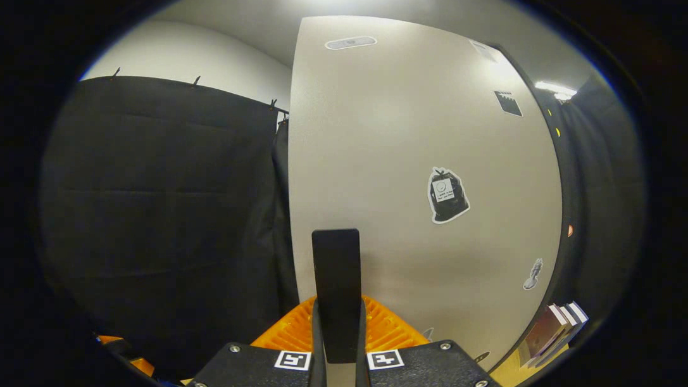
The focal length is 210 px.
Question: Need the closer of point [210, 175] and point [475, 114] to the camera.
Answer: point [475, 114]

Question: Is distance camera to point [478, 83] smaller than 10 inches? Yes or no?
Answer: Yes

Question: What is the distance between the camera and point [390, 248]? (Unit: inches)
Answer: 6.0

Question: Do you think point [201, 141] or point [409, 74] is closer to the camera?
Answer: point [409, 74]

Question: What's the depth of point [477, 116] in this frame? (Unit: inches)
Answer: 5.5

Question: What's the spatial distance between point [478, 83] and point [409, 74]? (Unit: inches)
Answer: 2.9

